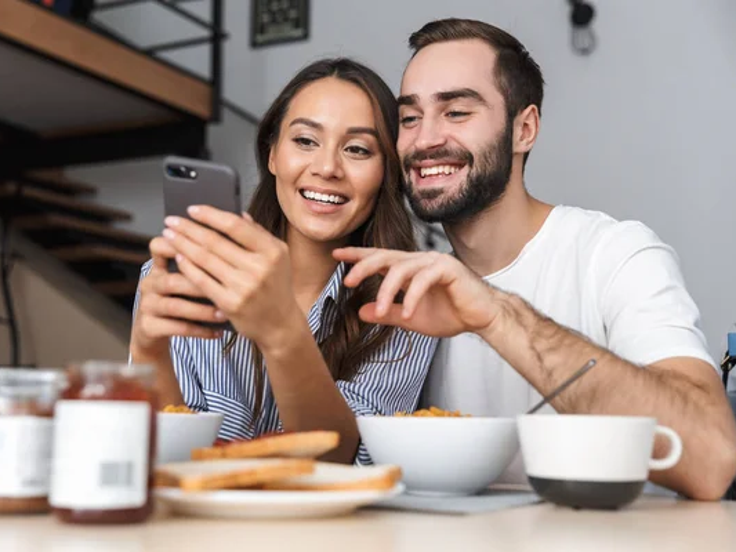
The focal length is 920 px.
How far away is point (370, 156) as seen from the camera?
5.81ft

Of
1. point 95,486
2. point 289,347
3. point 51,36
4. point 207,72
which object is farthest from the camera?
point 207,72

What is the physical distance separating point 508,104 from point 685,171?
311 centimetres

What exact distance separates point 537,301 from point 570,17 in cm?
380

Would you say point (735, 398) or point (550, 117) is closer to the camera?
point (735, 398)

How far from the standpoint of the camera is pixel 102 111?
5.27 m

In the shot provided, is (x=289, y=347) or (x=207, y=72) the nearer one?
(x=289, y=347)

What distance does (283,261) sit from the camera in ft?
3.40

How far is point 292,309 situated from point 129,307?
4.93m

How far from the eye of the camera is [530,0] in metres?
5.22

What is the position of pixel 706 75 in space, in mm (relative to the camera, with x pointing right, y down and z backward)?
(1705, -1013, -4689)

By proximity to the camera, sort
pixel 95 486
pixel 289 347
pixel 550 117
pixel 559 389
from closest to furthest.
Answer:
1. pixel 95 486
2. pixel 559 389
3. pixel 289 347
4. pixel 550 117

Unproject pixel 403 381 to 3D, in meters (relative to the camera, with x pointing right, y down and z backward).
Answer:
(0.06, 0.19, -1.64)

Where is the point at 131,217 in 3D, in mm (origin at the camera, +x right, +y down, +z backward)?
(-1572, -391, -6120)

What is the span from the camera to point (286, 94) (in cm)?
189

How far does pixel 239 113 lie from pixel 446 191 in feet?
13.7

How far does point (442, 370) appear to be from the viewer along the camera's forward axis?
173 cm

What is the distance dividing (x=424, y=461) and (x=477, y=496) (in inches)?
3.8

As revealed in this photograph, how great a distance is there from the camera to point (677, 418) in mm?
1180

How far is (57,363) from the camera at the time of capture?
568 centimetres

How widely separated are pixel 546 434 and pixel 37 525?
0.47 meters

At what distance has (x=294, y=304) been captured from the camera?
1.14 metres
